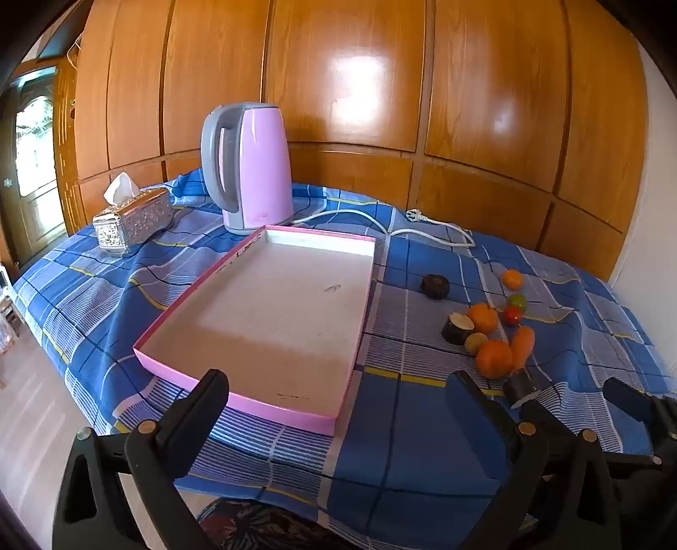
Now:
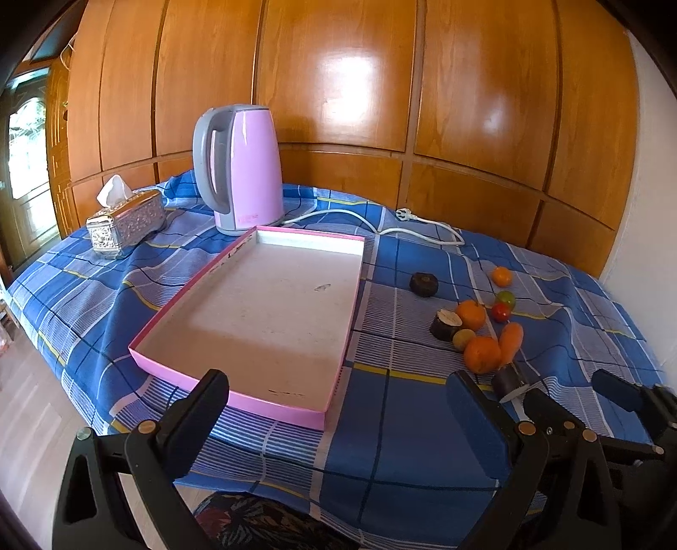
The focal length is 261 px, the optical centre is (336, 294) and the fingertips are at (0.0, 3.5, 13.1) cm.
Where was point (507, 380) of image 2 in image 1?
[519, 385]
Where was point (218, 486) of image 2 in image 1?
[222, 491]
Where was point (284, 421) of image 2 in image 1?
[293, 426]
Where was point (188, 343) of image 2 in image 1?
[194, 344]
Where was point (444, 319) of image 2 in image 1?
[456, 322]
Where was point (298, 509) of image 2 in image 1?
[305, 516]
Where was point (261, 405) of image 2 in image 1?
[269, 410]
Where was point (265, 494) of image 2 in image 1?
[271, 501]
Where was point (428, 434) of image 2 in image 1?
[439, 439]
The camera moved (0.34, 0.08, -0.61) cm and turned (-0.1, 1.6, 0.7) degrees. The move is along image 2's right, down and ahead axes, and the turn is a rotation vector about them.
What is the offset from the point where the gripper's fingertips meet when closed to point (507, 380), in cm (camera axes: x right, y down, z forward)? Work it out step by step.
In image 1: (519, 385)
Lens distortion: too large to triangulate
Depth by eye ≈ 18.8 cm
Right of the camera ≈ 15.5 cm
Down from the camera ≈ 7.7 cm
Offset = (right, down, depth) - fingertips = (15.5, 7.7, 18.8) - (0.0, 3.5, 13.1) = (15.5, 4.2, 5.7) cm
Between the fingers? no
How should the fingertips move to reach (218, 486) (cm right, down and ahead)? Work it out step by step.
In image 1: (222, 491)
Lens distortion: too large to triangulate
Depth by eye ≈ 11.5 cm
Right of the camera ≈ -7.2 cm
Down from the camera ≈ 11.7 cm
Offset = (right, down, depth) - fingertips = (-7.2, 11.7, 11.5) - (0.0, 3.5, 13.1) = (-7.2, 8.2, -1.6) cm
Between the fingers? no
